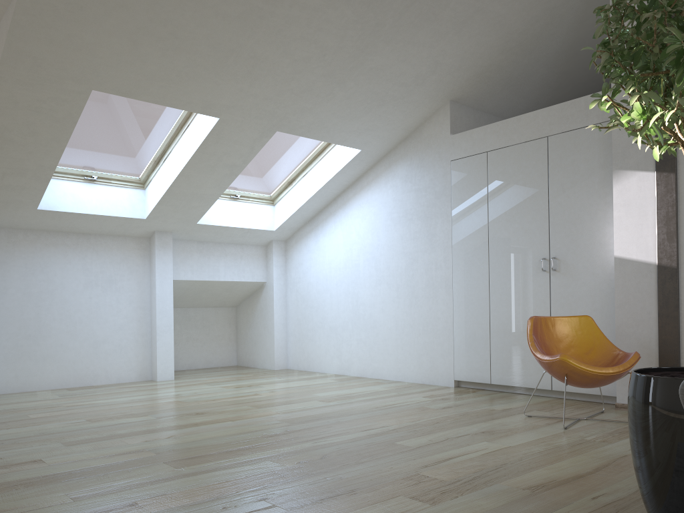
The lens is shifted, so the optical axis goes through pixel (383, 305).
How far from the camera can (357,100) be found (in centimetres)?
549

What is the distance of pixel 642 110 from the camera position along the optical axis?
2.03m

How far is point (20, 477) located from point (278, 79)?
353cm

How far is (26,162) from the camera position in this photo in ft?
16.7

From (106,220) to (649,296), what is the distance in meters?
5.32

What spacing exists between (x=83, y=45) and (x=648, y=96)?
3.83m

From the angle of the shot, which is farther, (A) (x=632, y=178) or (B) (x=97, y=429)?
(A) (x=632, y=178)

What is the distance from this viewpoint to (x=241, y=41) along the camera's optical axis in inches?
175

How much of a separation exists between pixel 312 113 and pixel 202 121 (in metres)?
1.01

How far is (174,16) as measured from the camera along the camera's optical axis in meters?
4.06

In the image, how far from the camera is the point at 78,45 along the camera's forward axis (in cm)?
408

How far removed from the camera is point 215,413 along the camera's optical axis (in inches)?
181

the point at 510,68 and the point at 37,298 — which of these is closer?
the point at 510,68

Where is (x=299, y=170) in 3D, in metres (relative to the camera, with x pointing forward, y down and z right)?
(7.06, -1.61, -0.99)

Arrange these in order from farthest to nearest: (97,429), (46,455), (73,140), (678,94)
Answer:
1. (73,140)
2. (97,429)
3. (46,455)
4. (678,94)

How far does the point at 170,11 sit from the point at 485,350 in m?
3.75

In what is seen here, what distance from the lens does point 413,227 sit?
20.6 feet

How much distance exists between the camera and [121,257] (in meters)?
6.67

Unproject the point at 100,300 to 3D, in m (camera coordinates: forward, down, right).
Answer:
(6.52, -0.06, -3.11)

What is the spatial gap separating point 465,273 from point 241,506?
3.80 m

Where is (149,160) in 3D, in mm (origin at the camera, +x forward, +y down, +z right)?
(6151, -1505, -2425)

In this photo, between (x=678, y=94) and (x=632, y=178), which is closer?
(x=678, y=94)

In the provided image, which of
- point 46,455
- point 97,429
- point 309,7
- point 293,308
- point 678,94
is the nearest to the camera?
point 678,94
